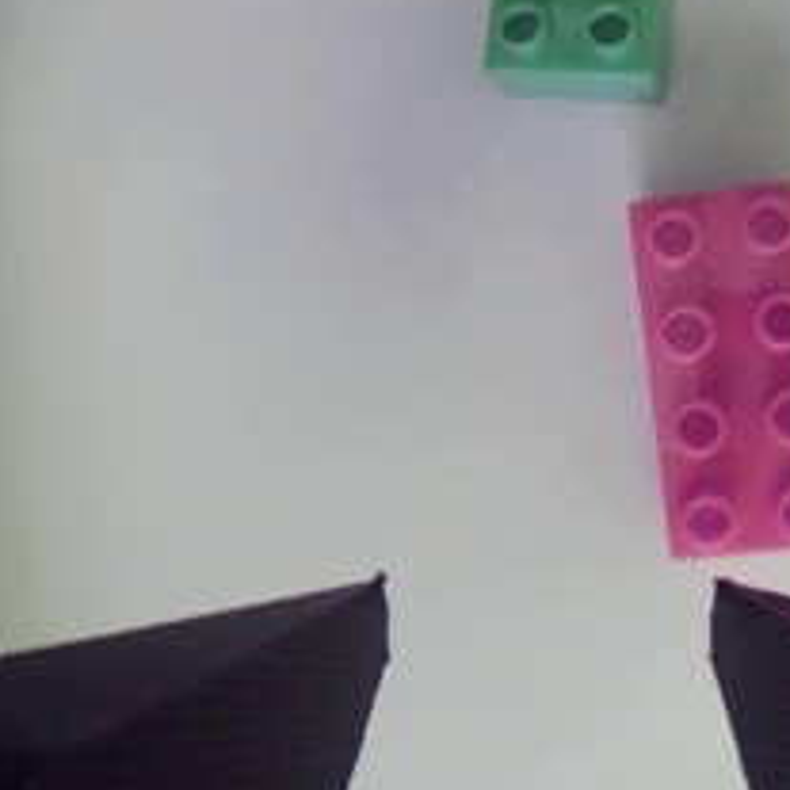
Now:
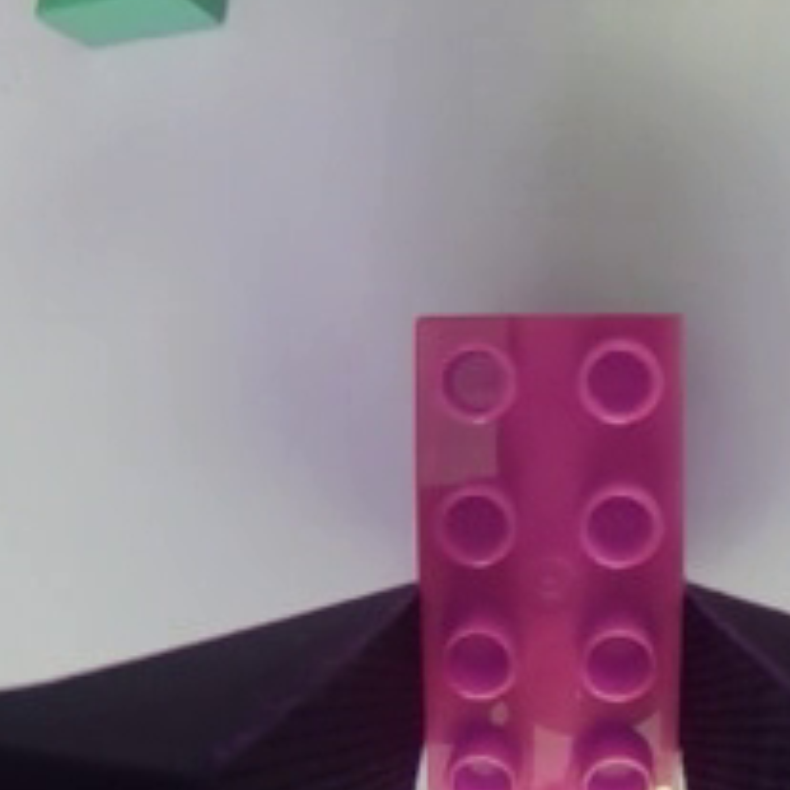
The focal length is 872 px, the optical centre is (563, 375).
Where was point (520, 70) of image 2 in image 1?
out of view
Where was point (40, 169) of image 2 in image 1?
[453, 209]
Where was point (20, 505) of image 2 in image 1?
[415, 525]
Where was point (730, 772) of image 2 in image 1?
on the gripper
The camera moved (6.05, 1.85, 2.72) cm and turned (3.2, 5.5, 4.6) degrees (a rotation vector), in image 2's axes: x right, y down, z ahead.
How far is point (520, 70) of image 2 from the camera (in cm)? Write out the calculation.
Match in image 1: out of view, so can't triangulate
Depth ≈ 13.2 cm
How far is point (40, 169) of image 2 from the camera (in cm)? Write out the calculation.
Match in image 1: (453, 209)
Lens distortion: too large to triangulate
Depth ≈ 14.4 cm
